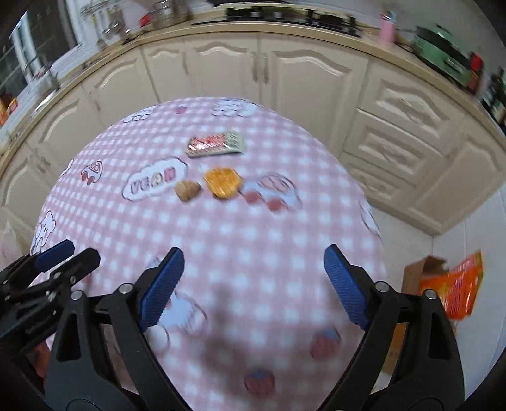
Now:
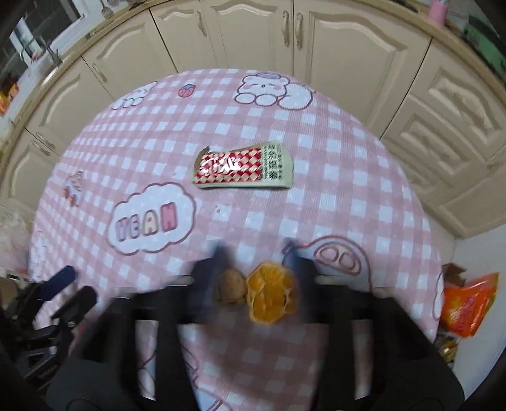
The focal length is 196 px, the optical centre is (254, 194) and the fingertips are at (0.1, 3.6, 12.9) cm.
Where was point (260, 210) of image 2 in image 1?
[225, 164]
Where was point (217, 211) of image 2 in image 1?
[200, 167]
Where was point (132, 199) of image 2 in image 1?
[144, 169]
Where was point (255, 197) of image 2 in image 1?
[222, 158]
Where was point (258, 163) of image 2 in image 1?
[223, 141]
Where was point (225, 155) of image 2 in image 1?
[205, 138]
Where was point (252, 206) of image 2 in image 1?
[220, 163]
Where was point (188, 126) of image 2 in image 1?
[183, 129]
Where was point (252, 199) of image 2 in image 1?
[220, 160]
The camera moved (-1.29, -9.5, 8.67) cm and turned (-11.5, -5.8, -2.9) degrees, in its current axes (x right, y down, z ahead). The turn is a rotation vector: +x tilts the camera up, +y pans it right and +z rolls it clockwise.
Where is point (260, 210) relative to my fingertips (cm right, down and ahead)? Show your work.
Match in image 1: (225, 164)
Lens distortion: small
Without the rotation = (225, 164) rotated by (11.5, 5.8, 2.9) degrees = (247, 121)
Disparity in y = 121 - 210 = -89 px
Pixels from centre = 121 - 194 = -73 px
Depth = (focal length * move down - pixels from centre * move ahead) / disparity = (196 * (-9.5) - (-73) * 8.67) / (-89) = (-1862 - (-632.91)) / (-89) = -1229.09 / (-89) = 13.8 cm
Right of the camera = (x - centre x) * depth / focal length = (260 - 254) * 13.8 / 196 = 0.4 cm
Down from the camera = (y - centre y) * depth / focal length = (210 - 194) * 13.8 / 196 = 1.1 cm
From the fingertips = (right, down, depth) - fingertips = (0.4, 1.1, 13.8) - (0.1, 3.6, 12.9) = (0.3, -2.5, 0.9) cm
Between the fingers? no
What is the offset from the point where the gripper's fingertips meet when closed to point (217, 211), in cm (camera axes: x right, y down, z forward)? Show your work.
Match in image 1: (200, 167)
Lens distortion: small
Without the rotation = (200, 167) rotated by (11.5, 5.8, 2.9) degrees = (221, 124)
Disparity in y = 124 - 211 = -87 px
Pixels from centre = 124 - 194 = -70 px
Depth = (focal length * move down - pixels from centre * move ahead) / disparity = (196 * (-9.5) - (-70) * 8.67) / (-87) = (-1862 - (-606.9)) / (-87) = -1255.1 / (-87) = 14.4 cm
Right of the camera = (x - centre x) * depth / focal length = (217 - 254) * 14.4 / 196 = -2.7 cm
Down from the camera = (y - centre y) * depth / focal length = (211 - 194) * 14.4 / 196 = 1.2 cm
From the fingertips = (right, down, depth) - fingertips = (-2.7, 1.2, 14.4) - (0.1, 3.6, 12.9) = (-2.8, -2.4, 1.5) cm
Between the fingers? no
